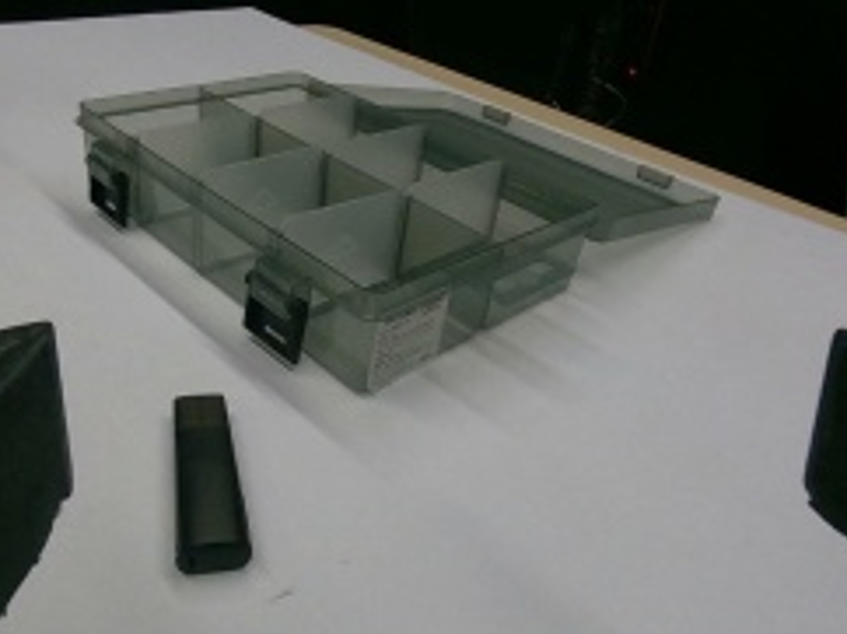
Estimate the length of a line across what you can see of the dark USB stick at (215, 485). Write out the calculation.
Real size ≈ 1.6 cm
Edges: (176, 485), (239, 485)
Apparent size = 239 - 176 = 63 px
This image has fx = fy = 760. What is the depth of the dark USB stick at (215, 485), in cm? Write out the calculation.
Depth = focal length × real size / apparent size = 760 × 1.6 / 63 = 19.3 cm
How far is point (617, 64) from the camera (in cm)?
187.7
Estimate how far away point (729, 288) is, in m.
0.348
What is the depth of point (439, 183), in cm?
30.7
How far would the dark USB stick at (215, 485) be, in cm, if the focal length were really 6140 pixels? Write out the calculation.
Depth = focal length × real size / apparent size = 6140 × 1.6 / 63 = 155.9 cm
